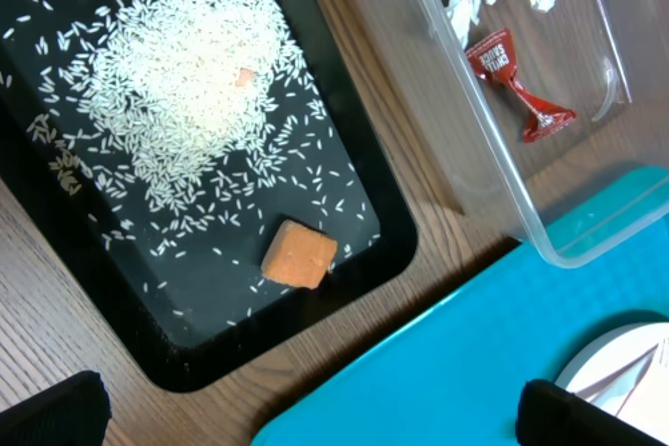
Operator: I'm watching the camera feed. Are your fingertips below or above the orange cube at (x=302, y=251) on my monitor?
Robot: Below.
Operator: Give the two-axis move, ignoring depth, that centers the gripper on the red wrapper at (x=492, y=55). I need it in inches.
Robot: Right by 4.5 inches / up by 2.3 inches.
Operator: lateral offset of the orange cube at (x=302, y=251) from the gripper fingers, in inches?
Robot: Left by 0.3 inches.
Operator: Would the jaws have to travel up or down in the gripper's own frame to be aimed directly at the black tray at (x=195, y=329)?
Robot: Down.
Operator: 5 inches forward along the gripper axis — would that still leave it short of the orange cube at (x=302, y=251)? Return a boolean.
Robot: True
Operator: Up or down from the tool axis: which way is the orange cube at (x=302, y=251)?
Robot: Down.
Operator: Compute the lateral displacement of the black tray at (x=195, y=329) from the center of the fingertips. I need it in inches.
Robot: Left by 3.1 inches.
